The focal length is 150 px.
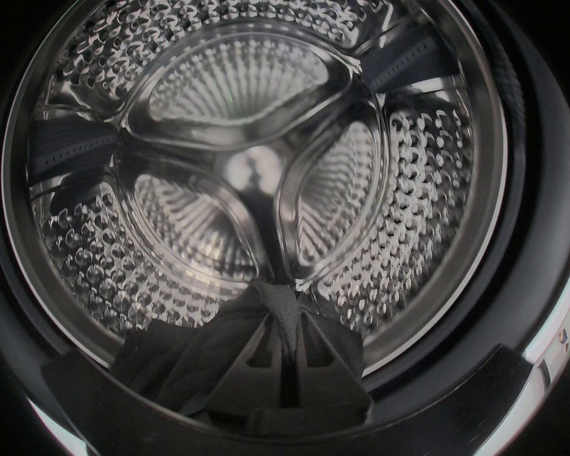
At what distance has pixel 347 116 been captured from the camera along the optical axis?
7.71 inches

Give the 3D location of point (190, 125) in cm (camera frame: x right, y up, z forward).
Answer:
(-13.3, 14.3, 17.2)

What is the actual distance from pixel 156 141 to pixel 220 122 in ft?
0.344

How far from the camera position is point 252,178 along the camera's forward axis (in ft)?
0.708

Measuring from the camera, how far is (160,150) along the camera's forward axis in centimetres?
17.5

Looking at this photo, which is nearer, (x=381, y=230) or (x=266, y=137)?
(x=266, y=137)

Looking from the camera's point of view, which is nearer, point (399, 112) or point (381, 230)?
point (399, 112)

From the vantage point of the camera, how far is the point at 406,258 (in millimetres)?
190

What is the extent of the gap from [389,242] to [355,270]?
3.16 inches

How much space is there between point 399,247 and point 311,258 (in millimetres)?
169

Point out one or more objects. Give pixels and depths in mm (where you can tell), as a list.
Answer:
- black garment (178, 356)
- steel drum (249, 165): 207 mm

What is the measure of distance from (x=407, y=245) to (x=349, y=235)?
4.73 inches

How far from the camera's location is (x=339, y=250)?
12.36 inches

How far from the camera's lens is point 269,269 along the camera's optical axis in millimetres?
306

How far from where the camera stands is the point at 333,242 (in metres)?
0.315

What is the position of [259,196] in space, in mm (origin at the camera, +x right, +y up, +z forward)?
(-38, 47, 230)

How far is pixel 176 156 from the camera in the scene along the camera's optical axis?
0.601 ft

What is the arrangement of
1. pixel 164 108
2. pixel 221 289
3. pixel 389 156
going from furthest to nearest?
1. pixel 221 289
2. pixel 389 156
3. pixel 164 108
